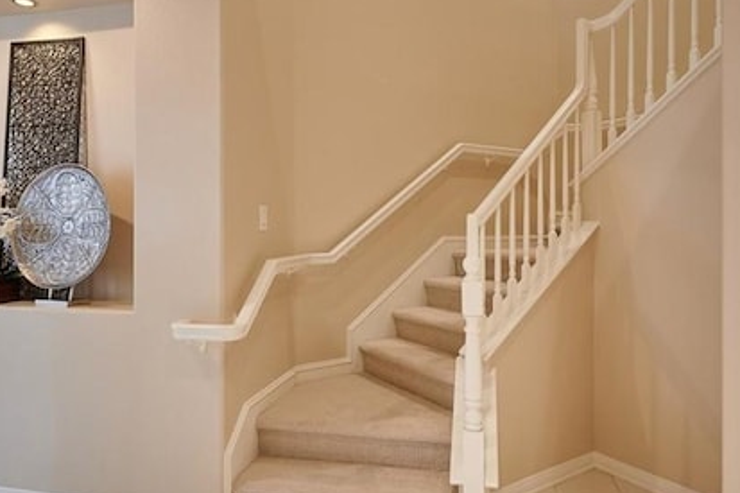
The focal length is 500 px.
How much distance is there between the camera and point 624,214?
9.01 feet

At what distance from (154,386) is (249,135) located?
128cm

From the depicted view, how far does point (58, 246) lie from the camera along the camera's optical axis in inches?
102

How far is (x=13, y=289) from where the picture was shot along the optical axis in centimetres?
280

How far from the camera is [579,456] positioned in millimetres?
2874

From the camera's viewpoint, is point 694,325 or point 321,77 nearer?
point 694,325

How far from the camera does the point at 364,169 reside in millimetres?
3414

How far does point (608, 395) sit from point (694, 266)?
0.88m

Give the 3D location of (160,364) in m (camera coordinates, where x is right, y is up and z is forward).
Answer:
(-0.96, -0.54, 2.37)

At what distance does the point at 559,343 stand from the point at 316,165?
180 centimetres

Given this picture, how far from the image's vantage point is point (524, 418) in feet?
8.52

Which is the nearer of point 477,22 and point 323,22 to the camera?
point 323,22

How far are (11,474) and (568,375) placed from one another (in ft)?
9.54

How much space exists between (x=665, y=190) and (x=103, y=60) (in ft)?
10.2

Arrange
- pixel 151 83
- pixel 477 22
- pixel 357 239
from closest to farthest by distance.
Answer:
1. pixel 151 83
2. pixel 357 239
3. pixel 477 22

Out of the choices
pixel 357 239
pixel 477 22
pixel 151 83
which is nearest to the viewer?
pixel 151 83

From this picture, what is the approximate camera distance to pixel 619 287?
2782mm

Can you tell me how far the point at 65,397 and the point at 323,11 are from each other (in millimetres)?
2628

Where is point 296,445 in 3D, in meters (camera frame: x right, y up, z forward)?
(-0.37, -1.00, 2.59)

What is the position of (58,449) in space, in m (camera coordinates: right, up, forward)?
(-1.50, -0.97, 2.50)

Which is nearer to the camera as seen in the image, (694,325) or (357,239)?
(694,325)

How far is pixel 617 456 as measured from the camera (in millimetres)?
2835

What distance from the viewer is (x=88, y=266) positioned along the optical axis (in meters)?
2.52
